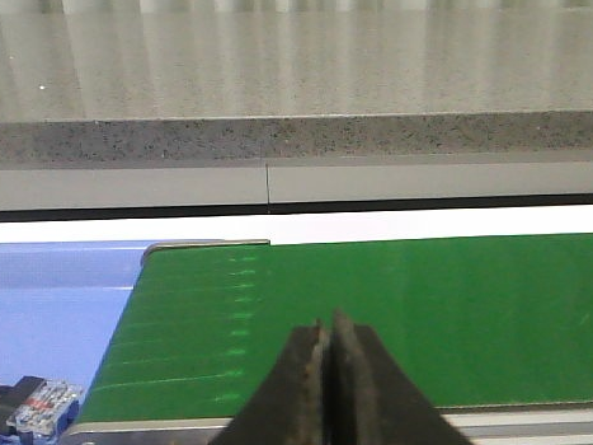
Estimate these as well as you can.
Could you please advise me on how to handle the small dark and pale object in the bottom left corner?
Please move the camera to see the whole object first, as it is cut off by the edge of the photo, and then grip it gently.
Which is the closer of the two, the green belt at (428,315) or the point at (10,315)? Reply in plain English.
Closer: the green belt
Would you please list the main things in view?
A green belt-like surface, a blue surface, a speckled stone-like surface, a dark gripper and a small dark and pale object.
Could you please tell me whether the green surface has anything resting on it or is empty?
The visible part of the green surface looks empty, apart from the dark gripper in front of it.
